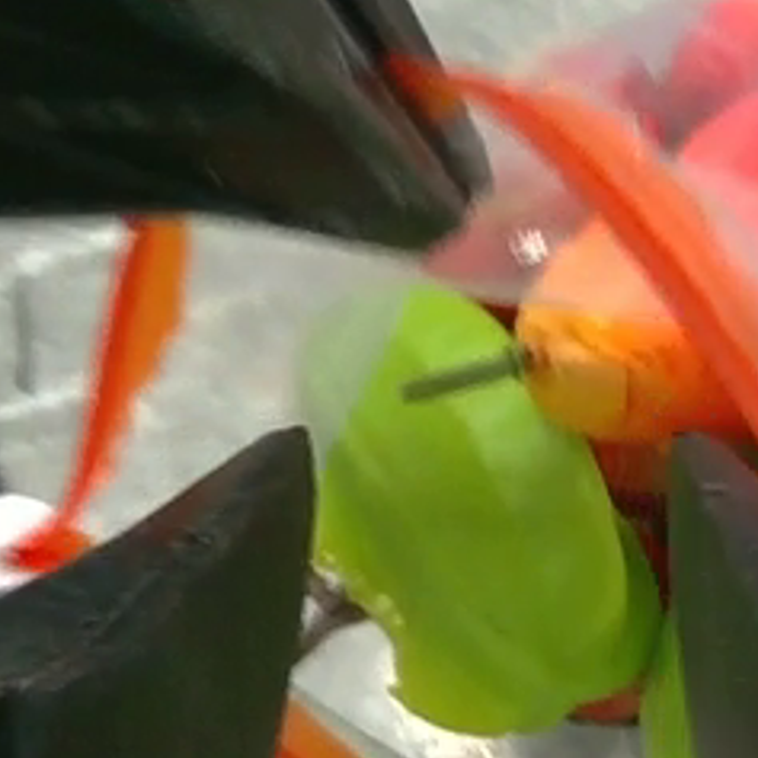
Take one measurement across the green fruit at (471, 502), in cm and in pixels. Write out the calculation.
Physical size ≈ 4.7 cm
Edge pixels: (338, 575), (582, 442)
Size in pixels = sqrt((582 - 338)^2 + (575 - 442)^2) = 278 px
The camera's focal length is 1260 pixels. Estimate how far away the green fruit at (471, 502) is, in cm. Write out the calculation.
Distance = focal length * physical size / size in pixels = 1260 * 4.7 / 278 = 21.3 cm
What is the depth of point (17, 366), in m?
0.422
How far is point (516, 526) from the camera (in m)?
0.196
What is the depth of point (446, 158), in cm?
14.1
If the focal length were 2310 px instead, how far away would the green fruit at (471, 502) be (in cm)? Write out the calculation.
Distance = focal length * physical size / size in pixels = 2310 * 4.7 / 278 = 39.1 cm
